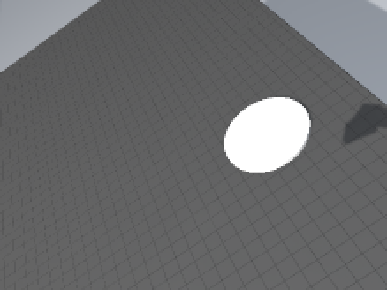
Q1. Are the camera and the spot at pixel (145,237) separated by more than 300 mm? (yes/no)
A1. yes

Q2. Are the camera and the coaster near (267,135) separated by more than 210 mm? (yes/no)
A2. yes

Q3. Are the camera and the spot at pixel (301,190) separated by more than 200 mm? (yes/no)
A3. yes

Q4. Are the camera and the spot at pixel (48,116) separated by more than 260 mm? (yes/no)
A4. yes

